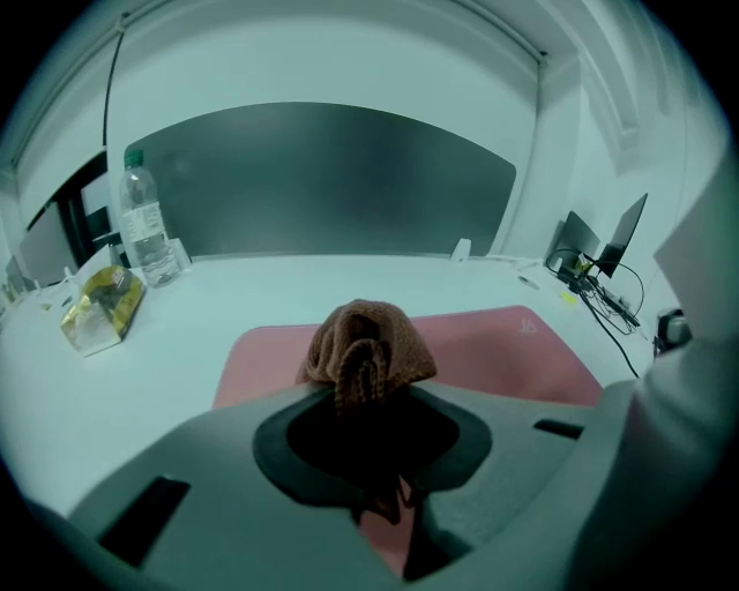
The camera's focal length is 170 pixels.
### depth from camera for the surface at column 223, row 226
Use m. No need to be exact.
0.23 m

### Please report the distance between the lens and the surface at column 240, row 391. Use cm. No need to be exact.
11 cm

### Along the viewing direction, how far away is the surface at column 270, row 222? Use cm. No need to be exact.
25 cm

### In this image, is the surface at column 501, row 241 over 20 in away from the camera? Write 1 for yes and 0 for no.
1

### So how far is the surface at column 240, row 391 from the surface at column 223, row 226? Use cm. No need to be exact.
27 cm

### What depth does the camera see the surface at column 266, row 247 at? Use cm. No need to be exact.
28 cm

